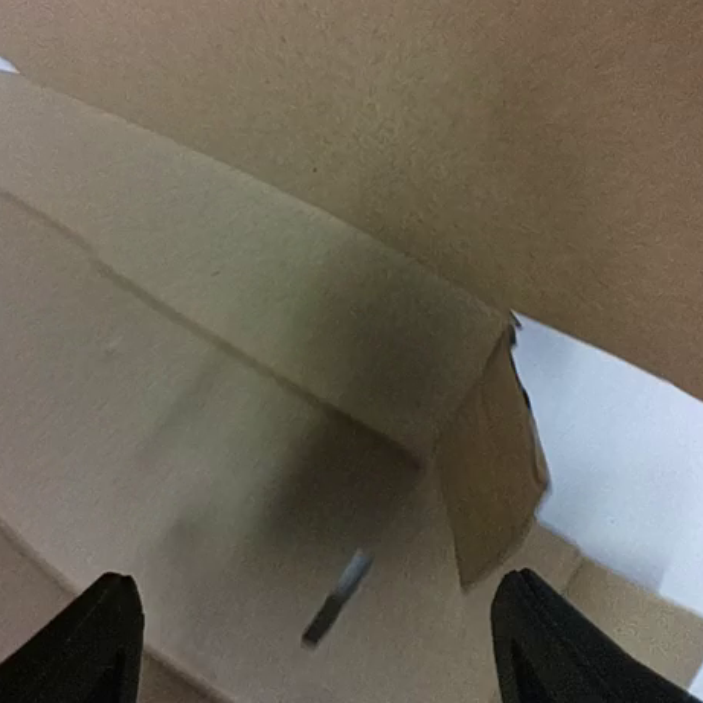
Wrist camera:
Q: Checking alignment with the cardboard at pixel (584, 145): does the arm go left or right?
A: The answer is right.
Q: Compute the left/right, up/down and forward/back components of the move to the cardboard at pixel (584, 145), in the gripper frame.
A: Move 3.8 cm to the right, 8.4 cm up and 0.9 cm forward.
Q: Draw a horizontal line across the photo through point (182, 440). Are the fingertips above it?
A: No.
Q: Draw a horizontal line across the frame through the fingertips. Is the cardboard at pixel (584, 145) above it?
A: Yes.
